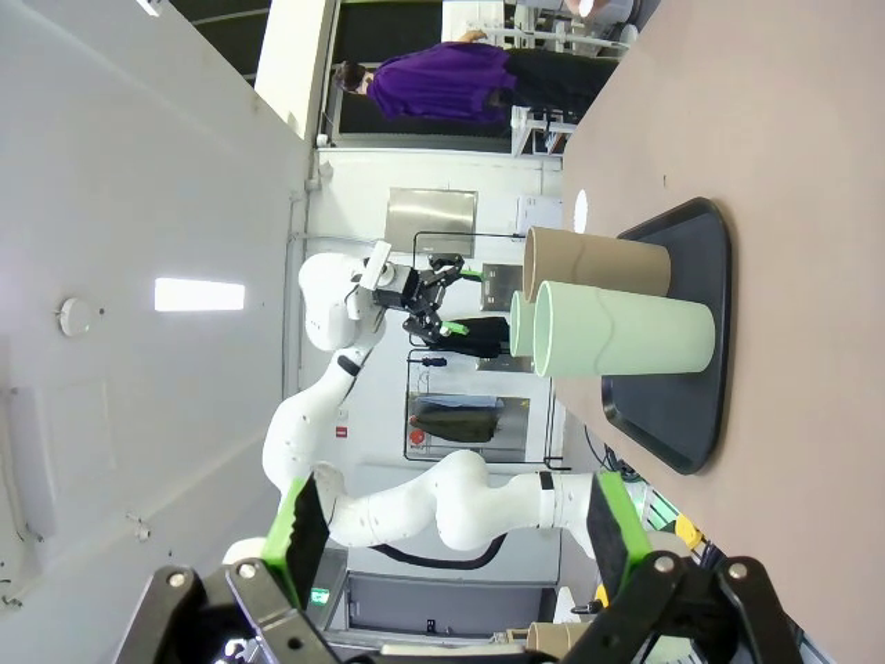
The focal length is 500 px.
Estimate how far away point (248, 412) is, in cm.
348.3
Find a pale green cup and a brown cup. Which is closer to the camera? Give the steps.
Pale green cup: at (595, 331), depth ≈ 40.1 cm
Brown cup: at (563, 256), depth ≈ 50.2 cm
Compare the depths: 40.1 < 50.2
Answer: pale green cup
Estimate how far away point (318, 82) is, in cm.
422.3
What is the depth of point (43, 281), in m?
1.46
